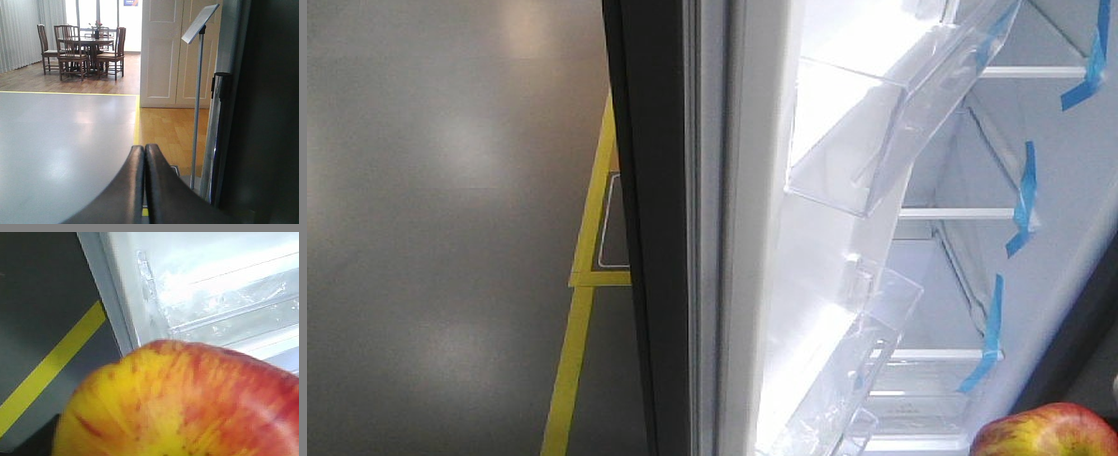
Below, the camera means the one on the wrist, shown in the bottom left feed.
I need to know if the surface at column 297, row 304 is closer than 100 centimetres to the camera.
a. No b. Yes
b. Yes
farther from camera: the surface at column 296, row 298 or the surface at column 42, row 286?
a. the surface at column 42, row 286 b. the surface at column 296, row 298
a. the surface at column 42, row 286
Given the surface at column 64, row 272 and the surface at column 181, row 418, return the one closer to the camera.
a. the surface at column 64, row 272 b. the surface at column 181, row 418
b. the surface at column 181, row 418
Guess how far the surface at column 290, row 239 is from the lens.
a. 82.0 centimetres b. 142.8 centimetres c. 47.1 centimetres
c. 47.1 centimetres
Let me know the depth of the surface at column 259, row 398.
a. 4.6 centimetres b. 2.3 centimetres c. 9.2 centimetres
c. 9.2 centimetres
